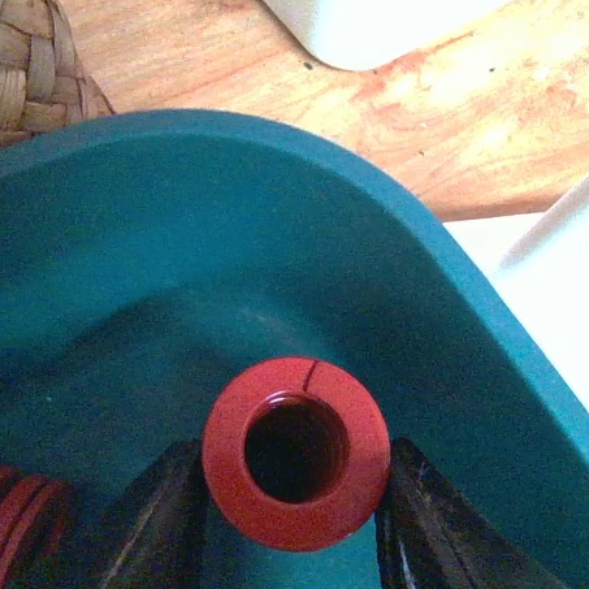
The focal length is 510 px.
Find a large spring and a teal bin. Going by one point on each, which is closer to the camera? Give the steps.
Large spring: at (297, 384), depth ≈ 8.4 cm
Teal bin: at (120, 251), depth ≈ 10.4 cm
Depths: 8.4 < 10.4
Closer to the camera: large spring
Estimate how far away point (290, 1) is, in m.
0.17
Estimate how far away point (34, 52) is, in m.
0.10
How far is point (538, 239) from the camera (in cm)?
11.2
